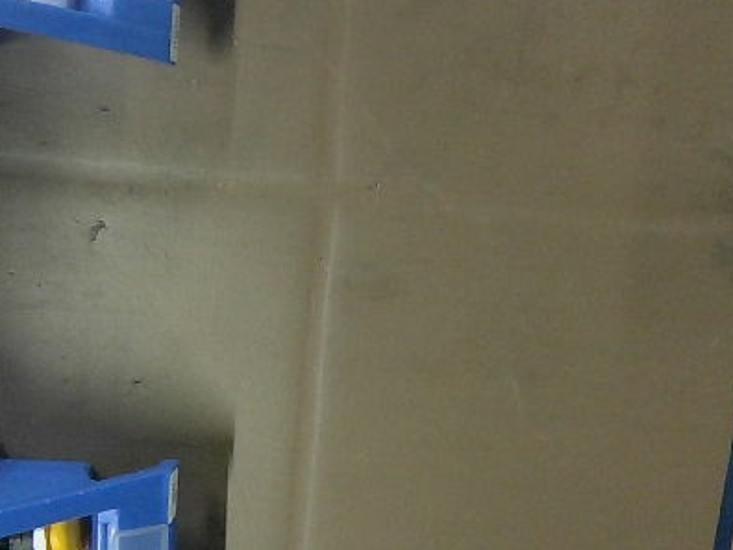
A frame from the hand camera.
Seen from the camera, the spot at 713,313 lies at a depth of 46.2 cm.
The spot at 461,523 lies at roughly 46.8 cm from the camera.
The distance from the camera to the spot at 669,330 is 46.2 cm.
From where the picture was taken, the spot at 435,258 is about 45.1 cm away.
